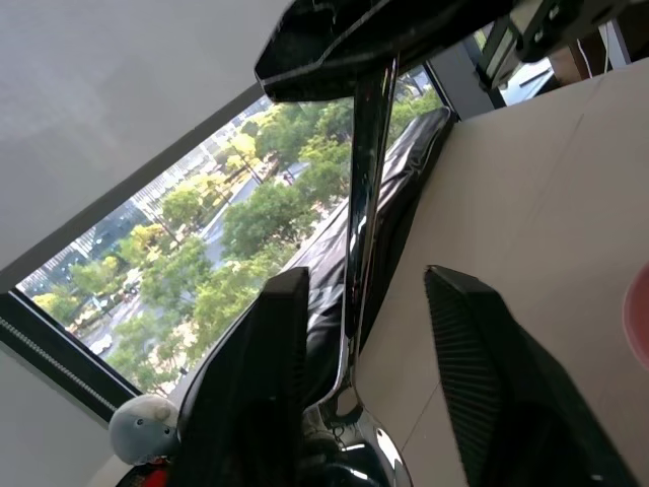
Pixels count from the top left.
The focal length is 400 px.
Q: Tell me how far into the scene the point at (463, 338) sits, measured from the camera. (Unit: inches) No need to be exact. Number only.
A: 3
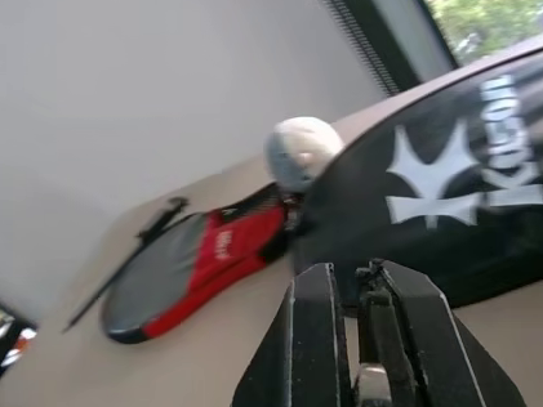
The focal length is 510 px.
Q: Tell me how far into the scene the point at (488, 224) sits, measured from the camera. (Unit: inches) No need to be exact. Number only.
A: 11
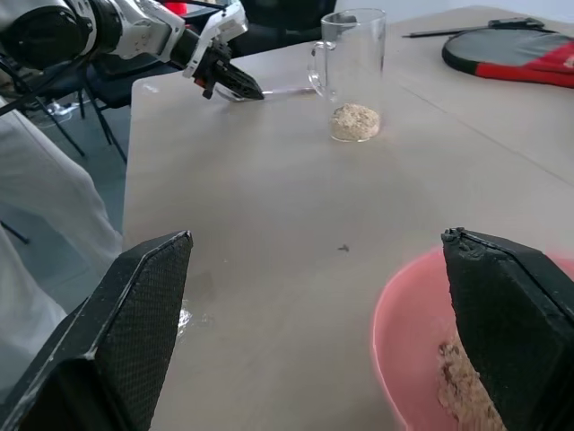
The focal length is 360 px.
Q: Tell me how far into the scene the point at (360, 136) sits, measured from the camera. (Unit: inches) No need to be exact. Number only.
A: 15
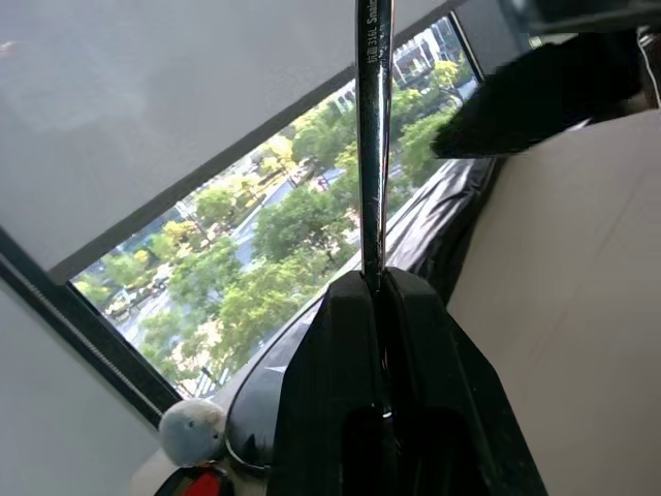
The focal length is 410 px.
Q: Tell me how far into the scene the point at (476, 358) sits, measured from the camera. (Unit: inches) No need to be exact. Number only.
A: 3
